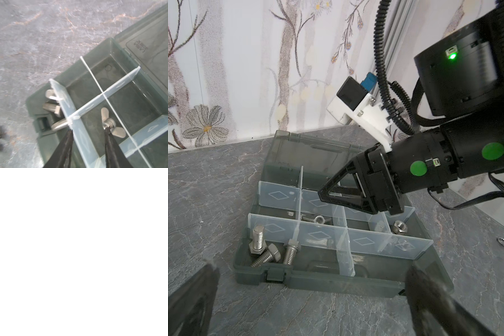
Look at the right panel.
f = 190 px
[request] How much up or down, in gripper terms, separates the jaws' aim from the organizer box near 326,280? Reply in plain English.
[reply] Estimate: 5.3 inches down.
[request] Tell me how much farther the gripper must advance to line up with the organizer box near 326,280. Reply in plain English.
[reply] 3.3 inches forward.
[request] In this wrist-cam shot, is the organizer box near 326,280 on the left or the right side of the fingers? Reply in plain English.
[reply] Hmm, right.
